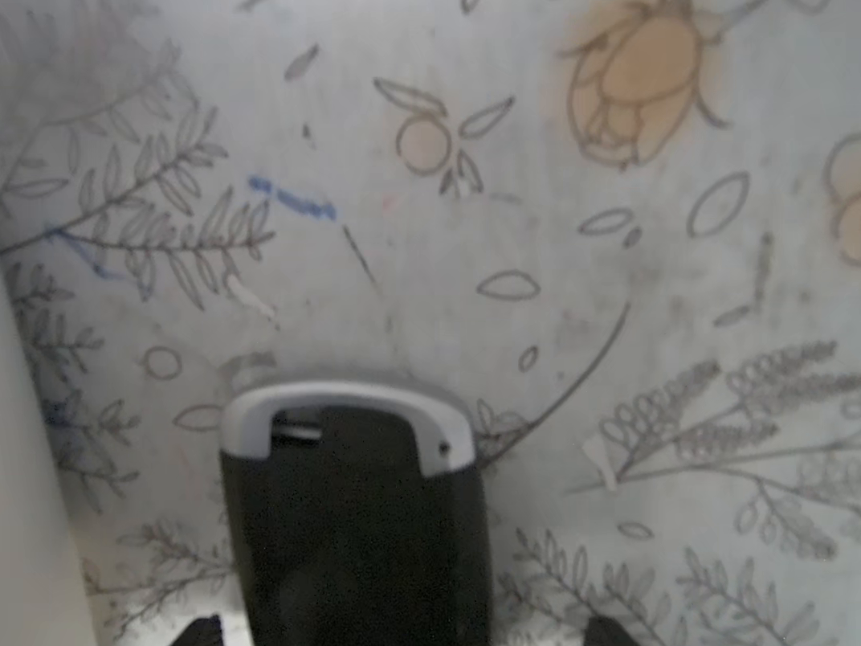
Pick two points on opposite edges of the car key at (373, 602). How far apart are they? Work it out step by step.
Physical size ≈ 3.9 cm
Opposite edges: (246, 614), (491, 592)
Apparent size = √((491 − 246)² + (614 − 592)²) = 246 px
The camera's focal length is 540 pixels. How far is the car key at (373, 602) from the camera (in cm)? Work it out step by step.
Depth = focal length × physical size / apparent size = 540 × 3.9 / 246 = 8.6 cm
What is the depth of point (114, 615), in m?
0.108
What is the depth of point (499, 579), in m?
0.096
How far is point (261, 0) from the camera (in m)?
0.076
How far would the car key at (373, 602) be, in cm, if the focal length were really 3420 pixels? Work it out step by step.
Depth = focal length × physical size / apparent size = 3420 × 3.9 / 246 = 54.2 cm
